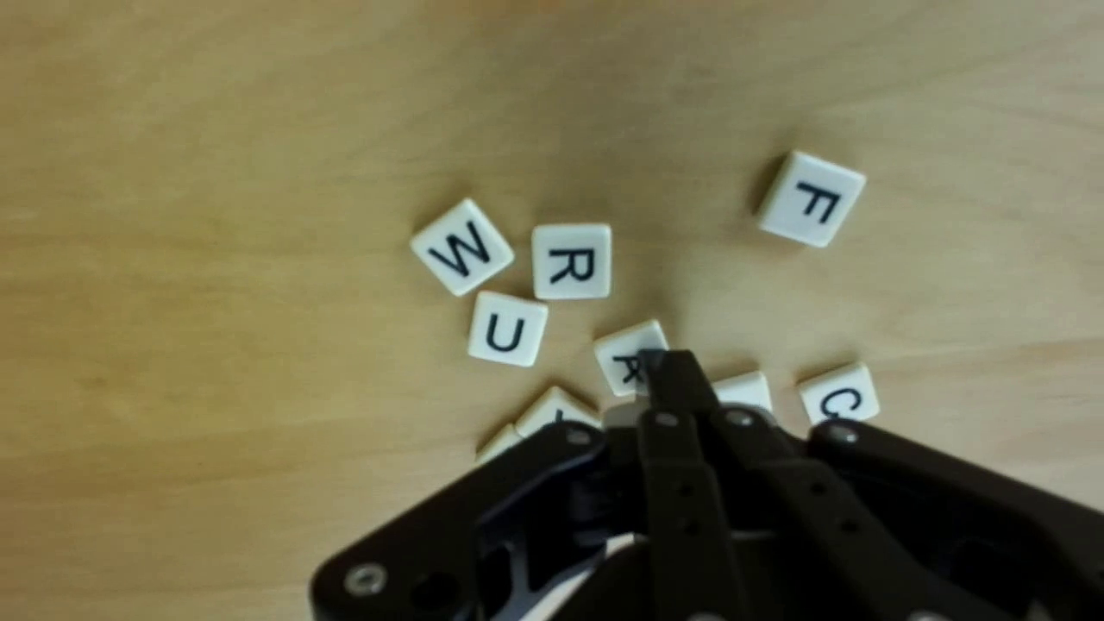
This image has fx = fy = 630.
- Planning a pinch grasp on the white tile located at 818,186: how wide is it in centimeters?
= 1.9
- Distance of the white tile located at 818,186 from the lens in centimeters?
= 14.4
